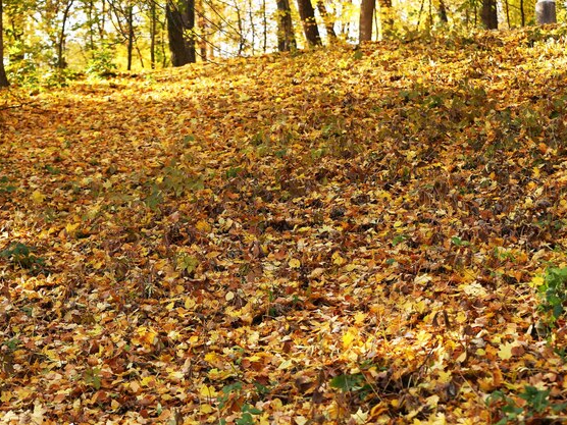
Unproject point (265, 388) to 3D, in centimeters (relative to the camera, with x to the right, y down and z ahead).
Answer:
(-13, 125, 483)

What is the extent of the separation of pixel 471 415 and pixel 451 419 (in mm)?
127

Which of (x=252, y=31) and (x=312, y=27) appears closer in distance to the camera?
(x=312, y=27)

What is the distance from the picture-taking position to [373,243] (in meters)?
7.04

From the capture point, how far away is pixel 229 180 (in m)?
8.92

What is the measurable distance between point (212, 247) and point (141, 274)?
2.81ft

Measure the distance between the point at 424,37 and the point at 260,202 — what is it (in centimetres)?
627

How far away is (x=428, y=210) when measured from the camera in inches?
291

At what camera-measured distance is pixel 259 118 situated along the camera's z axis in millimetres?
10788

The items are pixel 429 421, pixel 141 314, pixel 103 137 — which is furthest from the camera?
pixel 103 137

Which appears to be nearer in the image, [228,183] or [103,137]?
[228,183]

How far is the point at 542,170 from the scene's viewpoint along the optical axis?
765 cm

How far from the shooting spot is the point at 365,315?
5.62 meters

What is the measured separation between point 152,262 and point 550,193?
424cm

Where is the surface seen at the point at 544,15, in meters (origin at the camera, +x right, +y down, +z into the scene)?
(4.90, -3.70, 12.85)

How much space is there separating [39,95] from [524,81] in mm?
9494

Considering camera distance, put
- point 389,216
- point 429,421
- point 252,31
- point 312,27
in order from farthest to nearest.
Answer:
point 252,31 → point 312,27 → point 389,216 → point 429,421

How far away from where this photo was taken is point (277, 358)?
5269mm

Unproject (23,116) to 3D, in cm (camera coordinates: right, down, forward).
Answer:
(-486, -179, 1274)

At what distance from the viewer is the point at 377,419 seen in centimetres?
419

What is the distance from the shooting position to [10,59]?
56.6ft

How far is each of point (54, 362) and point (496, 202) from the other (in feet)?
15.1

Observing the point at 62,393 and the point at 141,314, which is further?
the point at 141,314
